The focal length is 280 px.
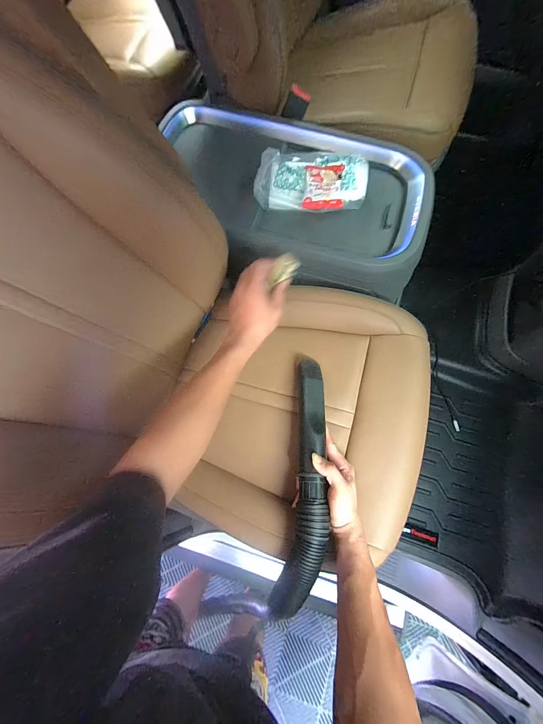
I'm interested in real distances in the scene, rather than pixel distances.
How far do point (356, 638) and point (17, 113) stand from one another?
719 mm

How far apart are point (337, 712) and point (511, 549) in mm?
622

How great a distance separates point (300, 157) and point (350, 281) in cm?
27.8

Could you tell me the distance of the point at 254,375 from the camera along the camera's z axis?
553 millimetres

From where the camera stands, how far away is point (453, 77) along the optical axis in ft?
2.208

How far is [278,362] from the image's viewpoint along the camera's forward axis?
0.572m

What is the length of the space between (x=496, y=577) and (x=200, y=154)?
1.255 metres

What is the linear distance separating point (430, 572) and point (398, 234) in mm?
885

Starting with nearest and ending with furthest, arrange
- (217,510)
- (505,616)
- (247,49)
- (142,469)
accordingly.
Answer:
(142,469), (217,510), (247,49), (505,616)

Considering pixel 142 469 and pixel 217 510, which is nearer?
pixel 142 469

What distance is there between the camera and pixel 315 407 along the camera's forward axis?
1.599ft

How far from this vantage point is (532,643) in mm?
589

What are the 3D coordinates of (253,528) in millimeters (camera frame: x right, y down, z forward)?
(-30, 279, 466)

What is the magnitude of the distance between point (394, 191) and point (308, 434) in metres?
0.544

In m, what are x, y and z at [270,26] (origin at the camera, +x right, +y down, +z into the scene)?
(-0.002, -0.615, 0.508)

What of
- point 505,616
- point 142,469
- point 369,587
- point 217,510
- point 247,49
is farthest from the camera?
point 505,616

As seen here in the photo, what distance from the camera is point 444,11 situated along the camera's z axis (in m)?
0.687

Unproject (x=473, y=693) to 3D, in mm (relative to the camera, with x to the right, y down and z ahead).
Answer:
(522, 855, 717)

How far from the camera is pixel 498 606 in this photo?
2.144ft

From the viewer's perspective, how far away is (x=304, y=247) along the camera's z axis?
0.628 meters

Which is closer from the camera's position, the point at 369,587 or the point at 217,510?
the point at 369,587

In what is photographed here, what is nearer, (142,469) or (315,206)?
(142,469)

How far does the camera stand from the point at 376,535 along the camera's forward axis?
45.8 centimetres
